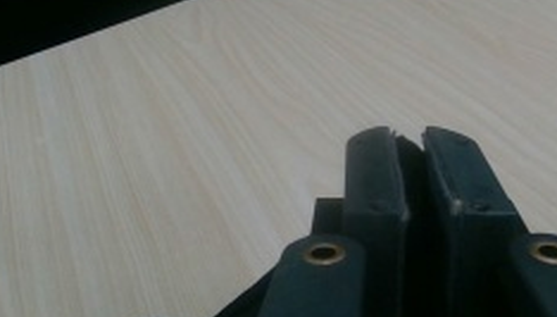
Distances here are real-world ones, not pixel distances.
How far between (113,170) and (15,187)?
0.209 ft

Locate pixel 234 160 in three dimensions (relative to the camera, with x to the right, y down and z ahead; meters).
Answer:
(-0.026, 0.001, 0.331)

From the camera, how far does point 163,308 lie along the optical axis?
0.890ft

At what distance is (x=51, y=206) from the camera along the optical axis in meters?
0.339

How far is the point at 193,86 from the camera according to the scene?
39.4 centimetres

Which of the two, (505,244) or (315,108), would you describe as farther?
(315,108)

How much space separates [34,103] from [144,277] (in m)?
0.203

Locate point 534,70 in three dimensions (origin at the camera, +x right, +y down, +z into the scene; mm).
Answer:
(174, -60, 328)

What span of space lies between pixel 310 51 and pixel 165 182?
0.149 meters

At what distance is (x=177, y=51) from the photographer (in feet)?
1.422

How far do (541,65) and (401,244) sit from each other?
30.8cm

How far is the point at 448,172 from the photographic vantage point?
0.287ft

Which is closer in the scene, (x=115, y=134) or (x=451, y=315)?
(x=451, y=315)

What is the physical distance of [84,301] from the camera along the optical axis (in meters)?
0.286

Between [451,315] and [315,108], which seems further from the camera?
[315,108]

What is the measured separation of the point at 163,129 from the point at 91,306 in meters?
0.127

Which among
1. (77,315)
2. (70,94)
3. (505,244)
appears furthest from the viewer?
(70,94)

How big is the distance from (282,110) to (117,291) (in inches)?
5.85

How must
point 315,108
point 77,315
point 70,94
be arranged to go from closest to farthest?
point 77,315, point 315,108, point 70,94

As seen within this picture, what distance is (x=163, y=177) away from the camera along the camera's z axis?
0.335 metres

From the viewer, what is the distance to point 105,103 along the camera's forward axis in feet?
1.318

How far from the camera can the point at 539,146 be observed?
11.19 inches

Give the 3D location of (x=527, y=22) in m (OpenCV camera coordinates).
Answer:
(0.189, -0.103, 0.367)
